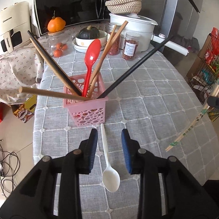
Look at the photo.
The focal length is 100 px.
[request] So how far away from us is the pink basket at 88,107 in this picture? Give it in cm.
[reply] about 18.0 centimetres
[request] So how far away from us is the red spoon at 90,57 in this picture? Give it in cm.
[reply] about 13.2 centimetres
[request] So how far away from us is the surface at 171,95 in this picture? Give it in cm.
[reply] about 31.2 centimetres
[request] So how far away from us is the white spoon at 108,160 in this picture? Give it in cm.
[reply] about 20.2 centimetres
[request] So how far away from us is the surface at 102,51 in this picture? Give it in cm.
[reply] about 42.6 centimetres
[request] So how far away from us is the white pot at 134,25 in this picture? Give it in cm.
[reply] about 30.8 centimetres
